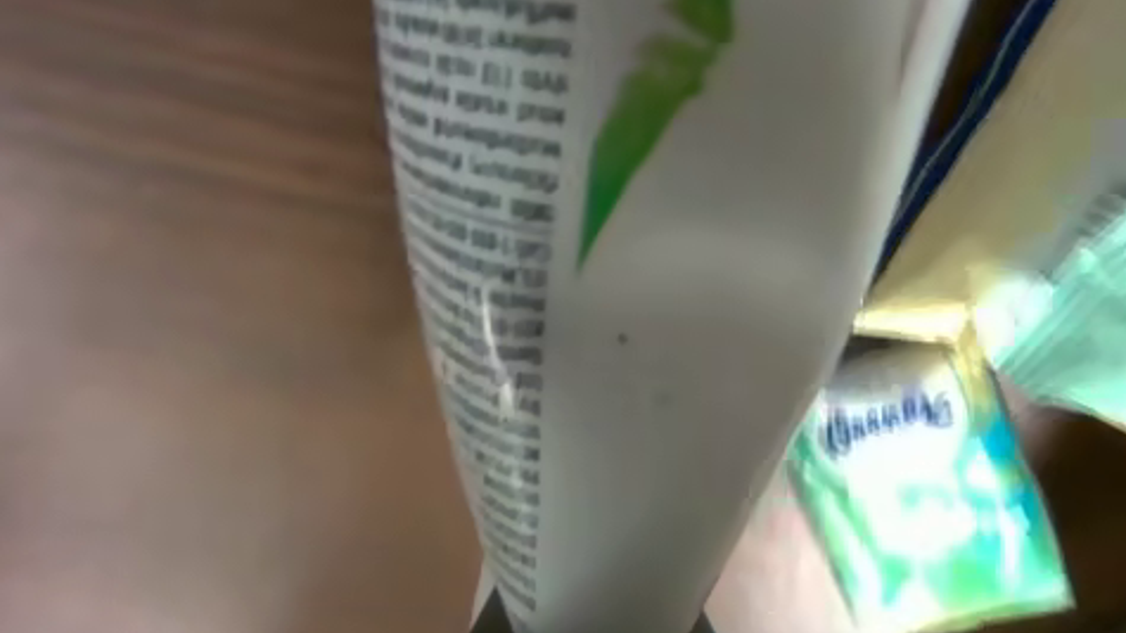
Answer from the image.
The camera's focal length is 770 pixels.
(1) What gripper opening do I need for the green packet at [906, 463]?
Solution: Roughly 0.051 m.
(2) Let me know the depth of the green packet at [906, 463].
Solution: Roughly 0.180 m.
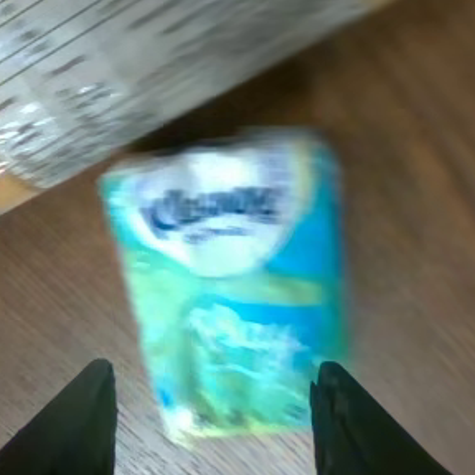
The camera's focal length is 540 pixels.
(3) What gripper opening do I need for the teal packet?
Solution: Roughly 0.049 m.
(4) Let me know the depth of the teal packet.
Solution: Roughly 0.117 m.
